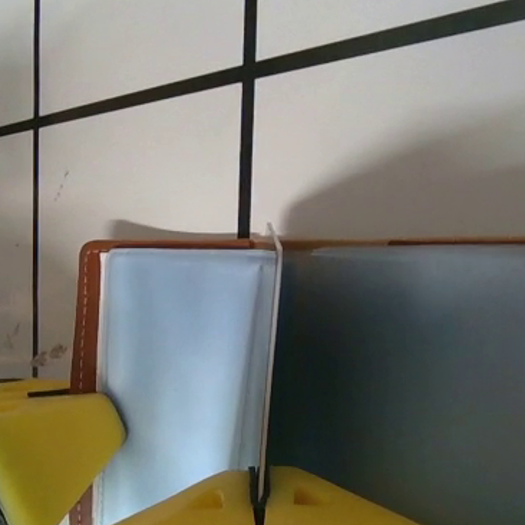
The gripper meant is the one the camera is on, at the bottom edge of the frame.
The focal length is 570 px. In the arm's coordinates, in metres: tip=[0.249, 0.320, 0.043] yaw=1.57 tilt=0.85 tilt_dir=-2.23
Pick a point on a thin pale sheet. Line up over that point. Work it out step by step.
Thin pale sheet: pixel (271, 360)
Where the gripper would land: (342, 469)
Offset right in the picture ≈ -0.014 m
Offset up in the picture ≈ 0.021 m
Picture right, in the arm's axes = (cos(yaw), sin(yaw)) = (cos(1.57), sin(1.57)) = (0.001, 1.000)
Picture up, in the arm's axes = (-sin(yaw), cos(yaw)) = (-1.000, 0.001)
Move = offset right × picture right + offset up × picture up = -0.014 × (0.001, 1.000) + 0.021 × (-1.000, 0.001) = (-0.021, -0.014) m
Goal = tip + move = (0.249, 0.320) + (-0.021, -0.014) = (0.228, 0.306) m
Length of the move = √((-0.021)² + (-0.014)²) = 0.025 m
Lined up already (within 0.02 m)? 0.025 ≥ 0.02, so no
